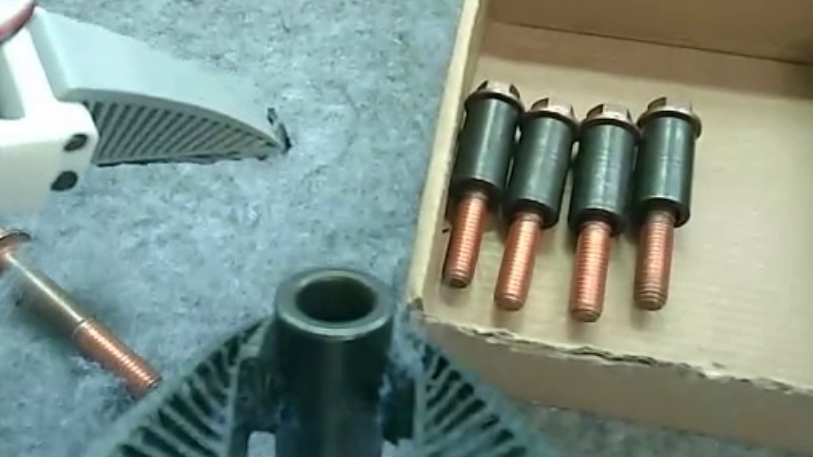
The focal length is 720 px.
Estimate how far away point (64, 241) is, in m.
0.236
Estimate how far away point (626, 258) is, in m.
0.231
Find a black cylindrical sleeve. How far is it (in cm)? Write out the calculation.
Pixel: (329, 379)
Opposite edges: (278, 386), (384, 386)
Span in the image = 384 - 278 = 106 px
Physical span ≈ 1.7 cm
Distance = focal length * physical span / span in the image = 720 * 1.7 / 106 = 11.5 cm
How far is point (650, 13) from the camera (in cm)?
27.0
